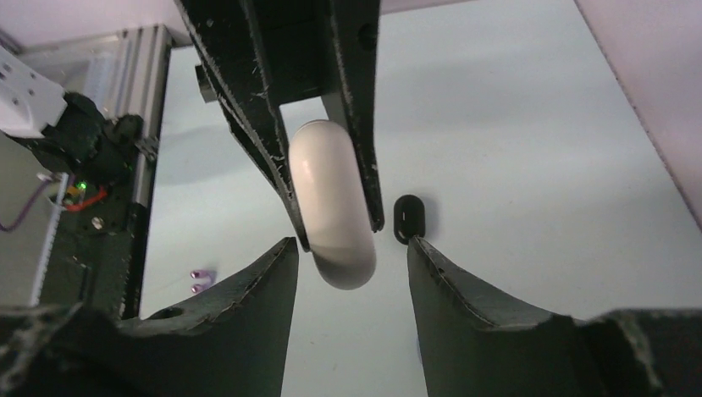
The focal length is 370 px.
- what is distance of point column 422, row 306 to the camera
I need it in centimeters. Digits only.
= 11.8
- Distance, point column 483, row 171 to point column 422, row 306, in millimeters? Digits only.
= 417
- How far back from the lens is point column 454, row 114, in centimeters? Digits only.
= 54.1
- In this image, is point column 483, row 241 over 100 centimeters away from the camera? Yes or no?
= No
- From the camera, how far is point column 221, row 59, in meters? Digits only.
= 0.122
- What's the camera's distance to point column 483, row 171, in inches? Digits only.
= 19.6
